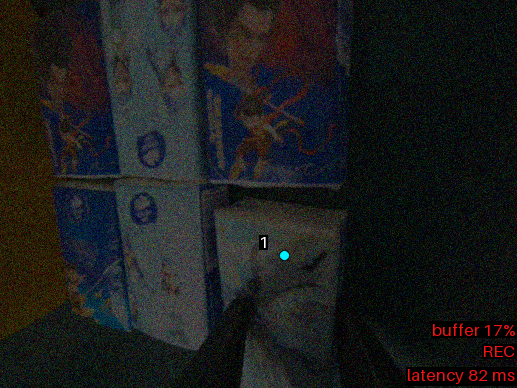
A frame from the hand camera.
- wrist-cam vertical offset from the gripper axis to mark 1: up by 33 mm
